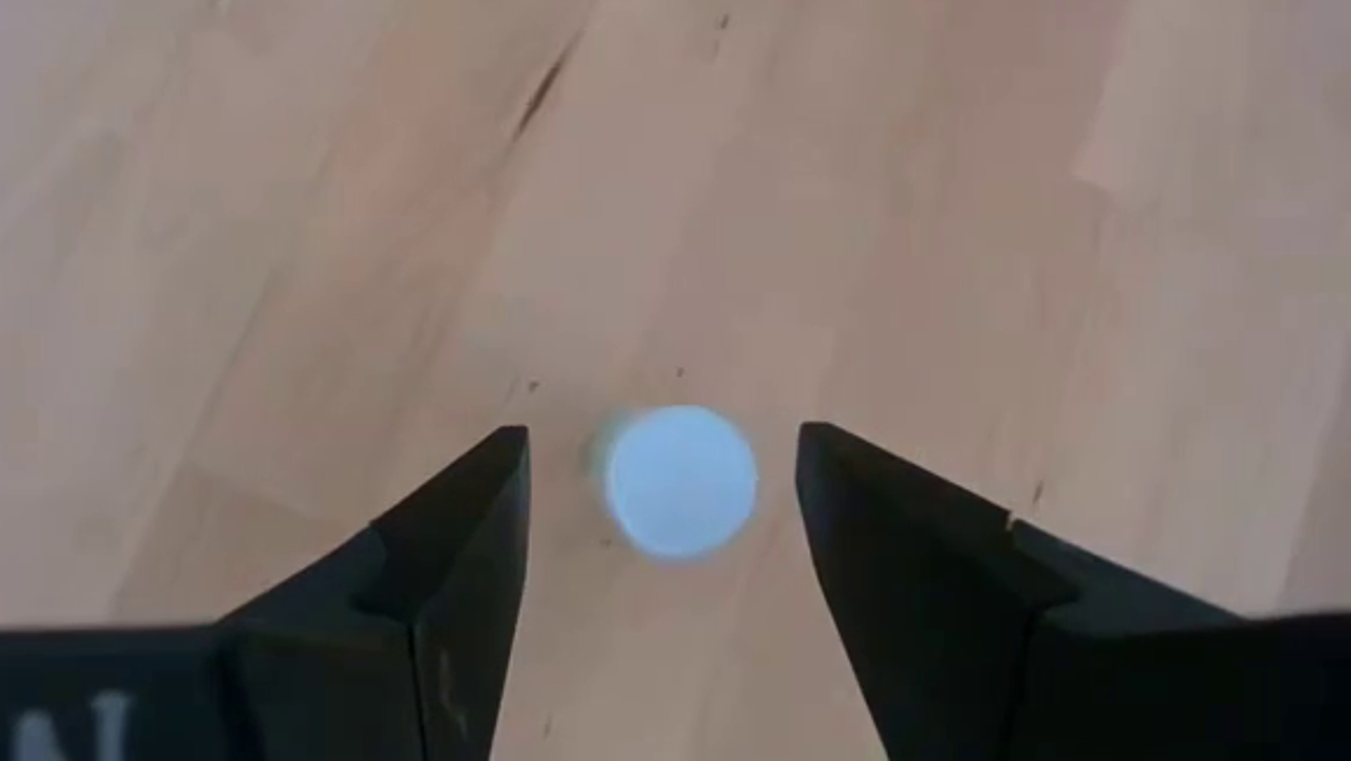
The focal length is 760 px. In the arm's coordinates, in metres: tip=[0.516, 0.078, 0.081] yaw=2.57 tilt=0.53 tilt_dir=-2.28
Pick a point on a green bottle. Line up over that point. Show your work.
Green bottle: at (680, 481)
Spot straight below the gripper: (658, 465)
Gap right in the image ≈ 0.003 m
Gap up in the image ≈ -0.003 m
Image right, in the arm's axes = (cos(yaw), sin(yaw)) = (cos(2.57), sin(2.57)) = (-0.841, 0.541)
Image up, in the arm's axes = (-sin(yaw), cos(yaw)) = (-0.541, -0.841)
Move = gap right × image right + gap up × image up = 0.003 × (-0.841, 0.541) + (-0.003) × (-0.541, -0.841) = (-0.001, 0.004) m
New position = tip + move = (0.516, 0.078) + (-0.001, 0.004) = (0.515, 0.082) m
Distance to move = √((-0.001)² + 0.004²) = 0.004 m
Lined up before moving (within 0.02 m)? 0.004 < 0.02, so yes
